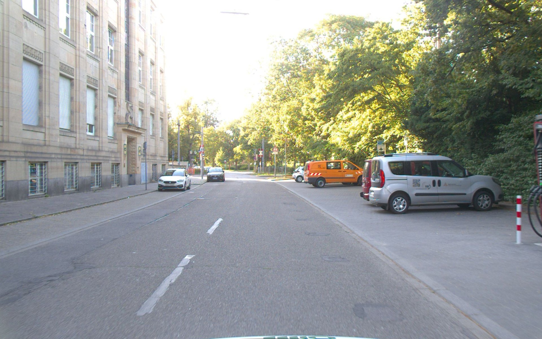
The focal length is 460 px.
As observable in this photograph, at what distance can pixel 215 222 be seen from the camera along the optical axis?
1262 cm

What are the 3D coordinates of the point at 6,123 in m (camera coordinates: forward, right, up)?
(17.61, -10.40, 1.58)

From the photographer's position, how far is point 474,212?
46.1ft

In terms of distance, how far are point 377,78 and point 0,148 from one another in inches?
708

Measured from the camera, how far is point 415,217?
44.0 ft

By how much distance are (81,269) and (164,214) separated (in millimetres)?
8293

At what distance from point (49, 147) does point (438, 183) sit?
1681cm

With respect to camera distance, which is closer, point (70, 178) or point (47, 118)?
point (47, 118)

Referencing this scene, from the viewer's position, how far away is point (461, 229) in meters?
10.7

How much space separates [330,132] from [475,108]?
21117mm

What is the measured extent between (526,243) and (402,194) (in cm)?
620

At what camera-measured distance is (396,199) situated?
14.8 meters

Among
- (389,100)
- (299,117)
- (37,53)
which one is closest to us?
(37,53)

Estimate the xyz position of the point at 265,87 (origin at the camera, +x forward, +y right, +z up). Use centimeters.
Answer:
(5651, -127, 938)

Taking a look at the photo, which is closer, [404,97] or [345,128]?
[404,97]

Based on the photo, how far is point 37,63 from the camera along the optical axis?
2024 centimetres

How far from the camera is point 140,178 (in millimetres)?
34899

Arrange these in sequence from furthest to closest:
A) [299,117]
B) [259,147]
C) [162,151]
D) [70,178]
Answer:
[259,147]
[299,117]
[162,151]
[70,178]

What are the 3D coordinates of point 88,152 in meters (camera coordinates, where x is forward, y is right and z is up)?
(25.36, -10.38, 0.75)

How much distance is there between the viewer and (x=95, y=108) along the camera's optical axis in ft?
89.5

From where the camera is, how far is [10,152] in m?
17.7

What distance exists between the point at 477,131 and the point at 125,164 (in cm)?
2231
